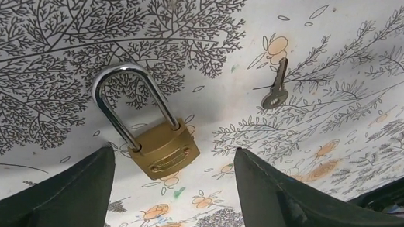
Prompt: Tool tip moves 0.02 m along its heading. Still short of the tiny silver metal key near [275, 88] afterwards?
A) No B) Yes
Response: B

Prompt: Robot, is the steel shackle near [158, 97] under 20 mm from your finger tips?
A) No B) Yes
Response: A

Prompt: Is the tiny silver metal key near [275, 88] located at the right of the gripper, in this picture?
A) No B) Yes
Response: B

